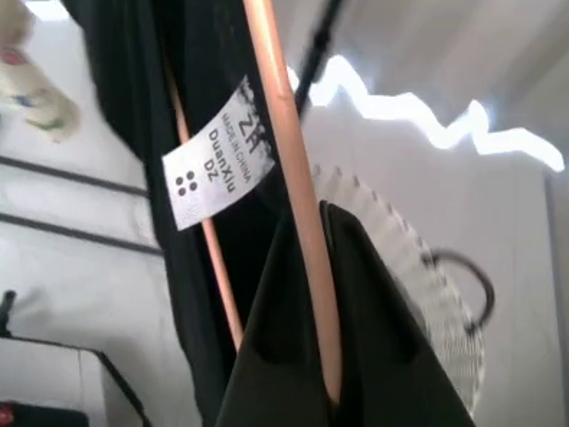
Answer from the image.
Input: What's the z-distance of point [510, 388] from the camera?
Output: Roughly 47in.
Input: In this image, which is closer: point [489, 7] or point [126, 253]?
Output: Point [489, 7].
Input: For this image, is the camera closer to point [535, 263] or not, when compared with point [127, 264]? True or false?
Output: False.
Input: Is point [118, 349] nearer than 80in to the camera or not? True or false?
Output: True.
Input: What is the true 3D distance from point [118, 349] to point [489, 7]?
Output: Roughly 41in.
